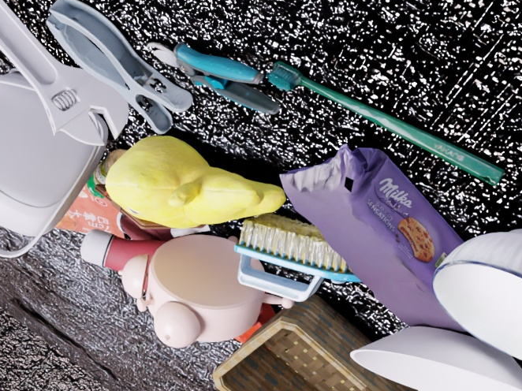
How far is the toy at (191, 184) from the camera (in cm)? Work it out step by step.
Opposite edges: (133, 144), (274, 211)
True size across the view ≈ 15.9 cm
Size in the image = √((274 - 133)² + (211 - 144)²) = 156 px
Focal length ≈ 720 px
Distance = focal length · true size / size in the image = 720 · 15.9 / 156 = 73.4 cm
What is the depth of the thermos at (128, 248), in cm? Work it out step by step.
Opposite edges: (83, 240), (271, 312)
True size across the view ≈ 25.3 cm
Size in the image = √((271 - 83)² + (312 - 240)²) = 201 px
Distance = focal length · true size / size in the image = 720 · 25.3 / 201 = 90.6 cm
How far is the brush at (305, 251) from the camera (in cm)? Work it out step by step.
Opposite edges: (238, 242), (360, 281)
True size across the view ≈ 12.7 cm
Size in the image = √((360 - 238)² + (281 - 242)²) = 128 px
Distance = focal length · true size / size in the image = 720 · 12.7 / 128 = 71.4 cm
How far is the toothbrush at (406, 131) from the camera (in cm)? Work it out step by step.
Opposite edges: (271, 71), (500, 182)
True size across the view ≈ 18.9 cm
Size in the image = √((500 - 271)² + (182 - 71)²) = 254 px
Distance = focal length · true size / size in the image = 720 · 18.9 / 254 = 53.6 cm
